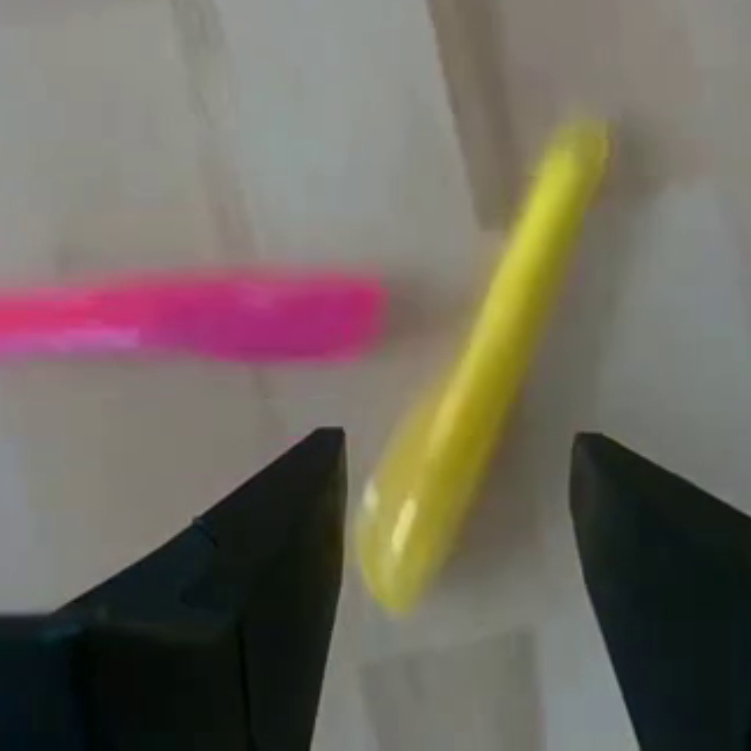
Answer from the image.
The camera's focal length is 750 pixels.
Answer left or right: which side of the pink marker at column 121, row 316 is the hand on in the photo?
Answer:
right
Horizontal position check: is the pink marker at column 121, row 316 right or left of the yellow marker at column 483, row 369 in the image?
Answer:
left
Quick one: down or up in the image to get the gripper clear of the pink marker at column 121, row 316?
Answer:
down
